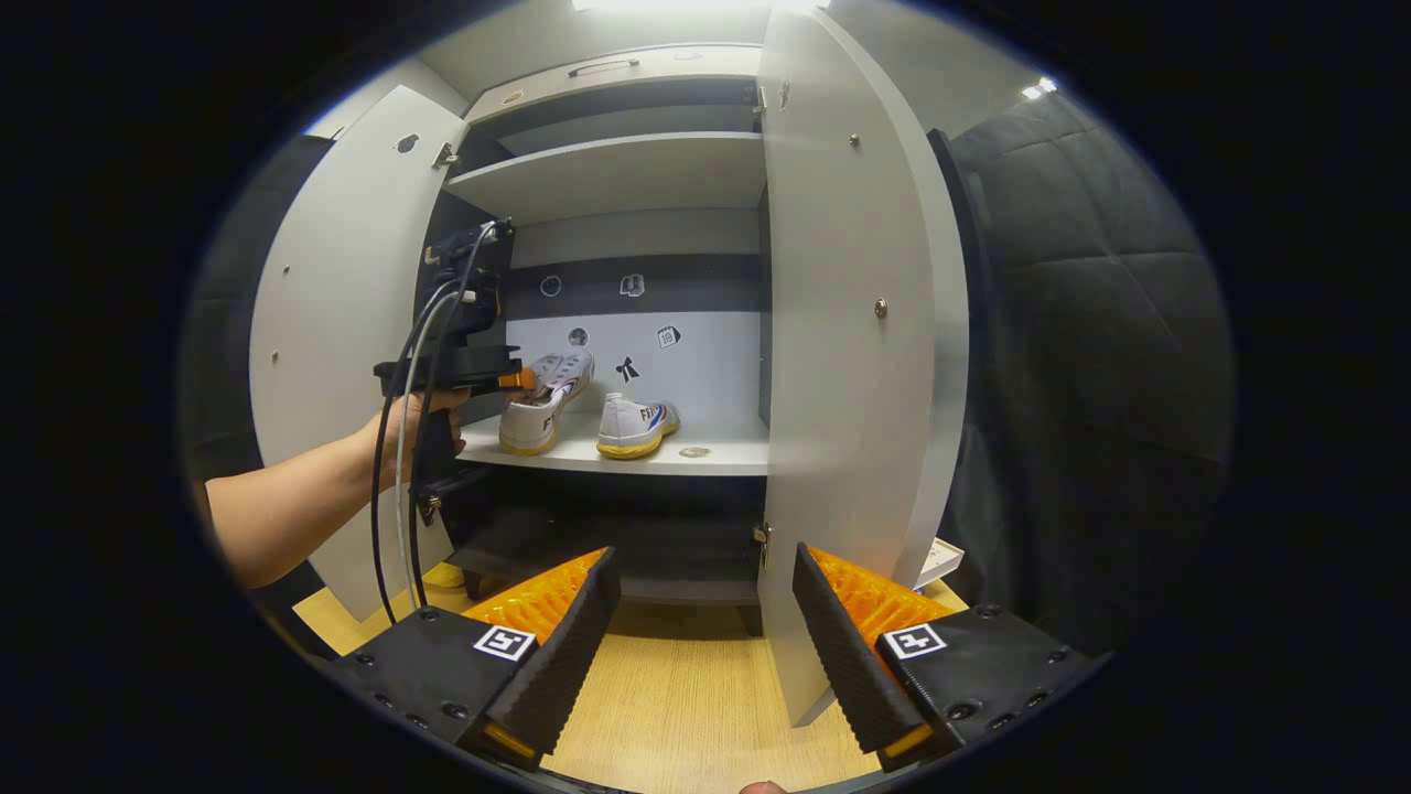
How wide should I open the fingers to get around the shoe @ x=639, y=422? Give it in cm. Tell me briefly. Measured across, the shoe @ x=639, y=422 comes to 7.2 cm.
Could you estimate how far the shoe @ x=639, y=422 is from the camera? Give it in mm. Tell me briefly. The distance between the lens and the shoe @ x=639, y=422 is 380 mm.
